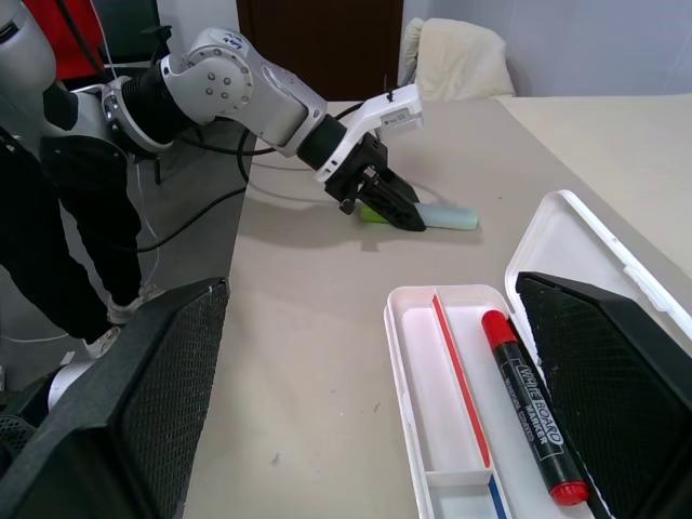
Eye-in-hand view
i need the depth for point (687, 282)
Report lengths in meters. No need to be exact. Leave out the unit.
0.35
Please estimate how far point (149, 315) lies from point (436, 39). Report lengths in meters. No need to be exact. Leave out the unit.
1.30
What is the direct line distance between point (30, 283) and point (687, 282), in meters? No need to be exact. Leave out the unit.
1.13
Between point (470, 474) and point (367, 184), which is nearer the lens?
point (470, 474)
Quick one: point (30, 283) nearer the lens than point (149, 315)? (yes/no)
no
Has point (436, 39) got more than 3 meters of space between it and the camera? (yes/no)
no
distance from camera to point (426, 470), in meters? No need to be exact. Leave out the unit.
0.23
